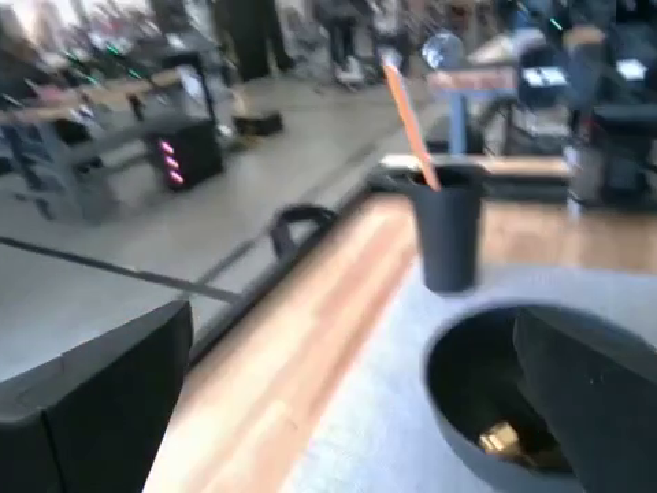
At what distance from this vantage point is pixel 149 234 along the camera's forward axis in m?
2.893

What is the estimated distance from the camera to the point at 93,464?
6.7 cm

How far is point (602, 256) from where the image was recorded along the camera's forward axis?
1.686 ft

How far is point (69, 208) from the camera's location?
137.17 inches

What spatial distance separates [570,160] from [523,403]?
0.513 meters

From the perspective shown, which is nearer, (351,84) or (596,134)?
(596,134)

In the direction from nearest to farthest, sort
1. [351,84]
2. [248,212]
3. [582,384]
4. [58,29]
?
[582,384], [248,212], [58,29], [351,84]

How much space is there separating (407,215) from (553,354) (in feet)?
1.968

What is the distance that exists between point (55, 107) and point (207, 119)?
1056 millimetres

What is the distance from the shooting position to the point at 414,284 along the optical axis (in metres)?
0.524

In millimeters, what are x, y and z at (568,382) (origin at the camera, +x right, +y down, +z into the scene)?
(48, 27, 88)

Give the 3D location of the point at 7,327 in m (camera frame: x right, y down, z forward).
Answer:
(-1.587, 0.403, 2.148)

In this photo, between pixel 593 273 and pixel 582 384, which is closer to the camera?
pixel 582 384

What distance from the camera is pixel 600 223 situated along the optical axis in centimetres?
57.5

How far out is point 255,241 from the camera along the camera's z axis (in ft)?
8.383

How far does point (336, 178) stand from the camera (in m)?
3.238

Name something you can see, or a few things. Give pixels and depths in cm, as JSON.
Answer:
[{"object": "bowl", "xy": [500, 436], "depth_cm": 31.0}]

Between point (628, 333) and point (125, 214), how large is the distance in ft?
11.426
